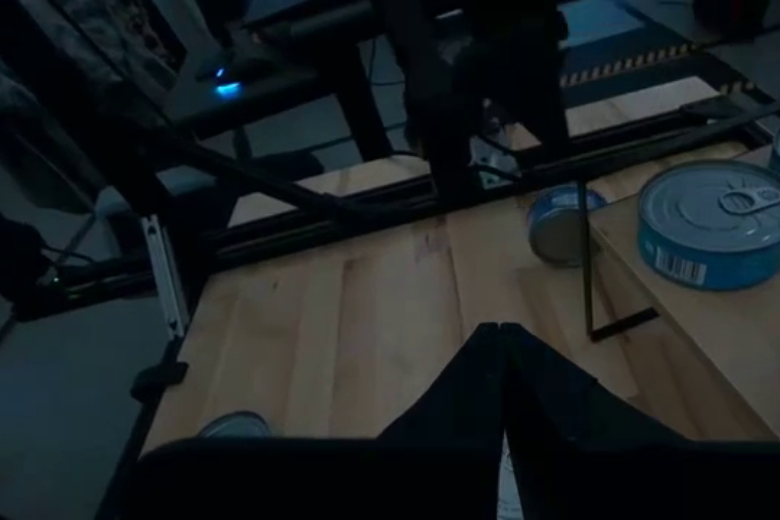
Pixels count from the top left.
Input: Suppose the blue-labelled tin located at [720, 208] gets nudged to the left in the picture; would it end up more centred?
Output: yes
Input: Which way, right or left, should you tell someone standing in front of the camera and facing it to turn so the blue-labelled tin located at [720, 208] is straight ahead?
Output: left
